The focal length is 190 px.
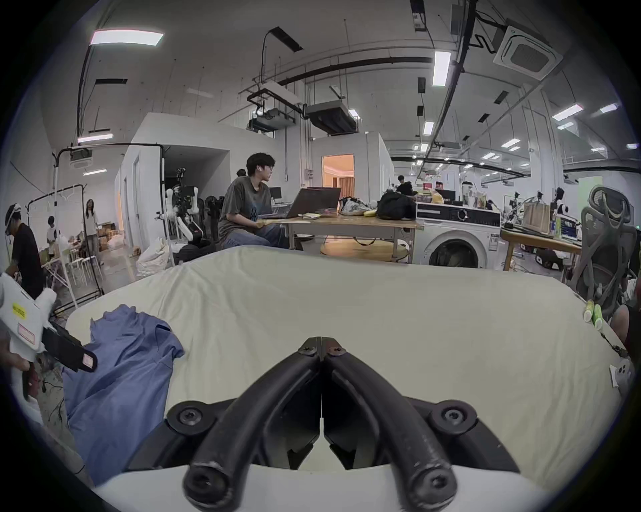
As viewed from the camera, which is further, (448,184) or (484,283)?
(448,184)

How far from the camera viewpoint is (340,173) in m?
6.299

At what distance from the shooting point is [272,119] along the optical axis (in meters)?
4.508

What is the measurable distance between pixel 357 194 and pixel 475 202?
5.181m

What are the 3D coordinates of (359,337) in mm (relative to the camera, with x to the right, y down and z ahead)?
(81, 168, 362)

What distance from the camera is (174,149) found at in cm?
292.8

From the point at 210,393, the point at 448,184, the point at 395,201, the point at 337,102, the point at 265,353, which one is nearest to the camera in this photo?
the point at 210,393

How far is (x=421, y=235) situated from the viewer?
105.4 centimetres

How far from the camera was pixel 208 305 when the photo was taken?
462 mm

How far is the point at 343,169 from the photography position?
617.1 cm

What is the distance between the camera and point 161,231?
2853 millimetres

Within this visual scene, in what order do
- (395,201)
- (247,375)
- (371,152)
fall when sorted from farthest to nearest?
(371,152), (395,201), (247,375)

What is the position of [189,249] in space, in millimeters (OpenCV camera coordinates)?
(-1781, -87, 2198)

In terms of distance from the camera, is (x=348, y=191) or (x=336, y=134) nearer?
(x=336, y=134)

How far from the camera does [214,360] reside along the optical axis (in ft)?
0.935

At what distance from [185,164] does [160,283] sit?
210.99 inches

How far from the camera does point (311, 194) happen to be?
1197 millimetres

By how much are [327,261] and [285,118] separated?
5665 millimetres

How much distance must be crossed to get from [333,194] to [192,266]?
3.634 feet

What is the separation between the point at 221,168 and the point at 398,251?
4967 millimetres

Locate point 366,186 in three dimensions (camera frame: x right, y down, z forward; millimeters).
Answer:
(1456, -2215, 5687)

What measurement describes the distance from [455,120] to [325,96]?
5.374 metres
